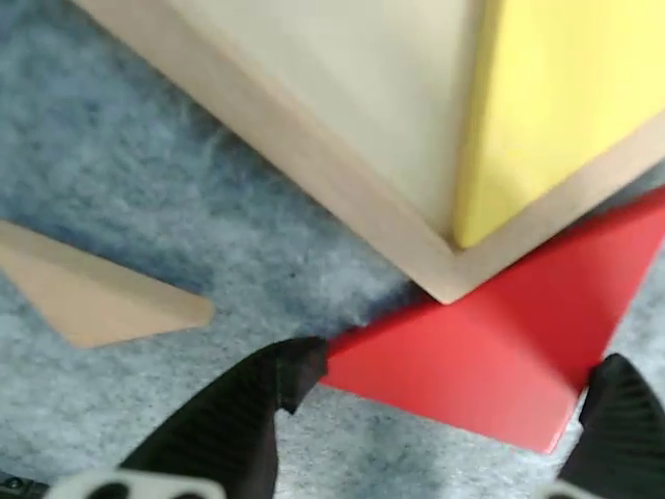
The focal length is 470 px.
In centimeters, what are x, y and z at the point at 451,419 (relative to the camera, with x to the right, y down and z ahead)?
(2.9, 4.6, 12.7)

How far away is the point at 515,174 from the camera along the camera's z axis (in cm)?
8.2

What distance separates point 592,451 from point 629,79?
0.062 m

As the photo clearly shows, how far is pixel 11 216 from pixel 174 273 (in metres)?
0.032

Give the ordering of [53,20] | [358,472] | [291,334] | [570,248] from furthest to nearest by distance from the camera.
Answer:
1. [358,472]
2. [291,334]
3. [570,248]
4. [53,20]

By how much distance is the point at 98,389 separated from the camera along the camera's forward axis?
122mm

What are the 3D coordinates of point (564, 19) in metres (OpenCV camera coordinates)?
(0.032, -0.033, 0.068)

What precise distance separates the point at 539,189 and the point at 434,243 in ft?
0.068

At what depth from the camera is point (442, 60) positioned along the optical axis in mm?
76

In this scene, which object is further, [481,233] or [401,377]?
[401,377]

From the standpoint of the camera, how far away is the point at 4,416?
128 millimetres

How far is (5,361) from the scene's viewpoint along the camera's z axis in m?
0.115

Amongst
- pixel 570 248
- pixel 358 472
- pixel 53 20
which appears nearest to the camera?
pixel 53 20

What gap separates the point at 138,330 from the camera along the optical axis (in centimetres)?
10.6

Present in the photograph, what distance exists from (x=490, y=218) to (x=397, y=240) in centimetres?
1.8

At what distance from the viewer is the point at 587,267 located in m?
0.096

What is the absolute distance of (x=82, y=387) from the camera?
0.122 metres

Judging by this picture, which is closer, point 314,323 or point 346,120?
point 346,120

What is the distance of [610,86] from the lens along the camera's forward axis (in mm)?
74

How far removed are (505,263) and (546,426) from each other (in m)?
0.062

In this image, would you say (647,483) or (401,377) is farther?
(401,377)

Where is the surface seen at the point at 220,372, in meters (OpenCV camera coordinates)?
(-0.032, 0.031, 0.120)
